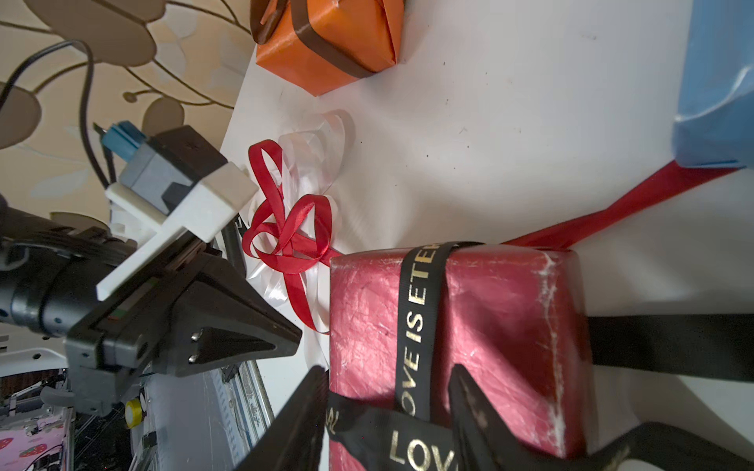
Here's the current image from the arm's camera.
The straight-line distance between the gripper tips and the red ribbon near (x=284, y=260) is 26.1 cm.
Measured from the fingertips, the dark red gift box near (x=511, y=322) is 5.6 cm away.
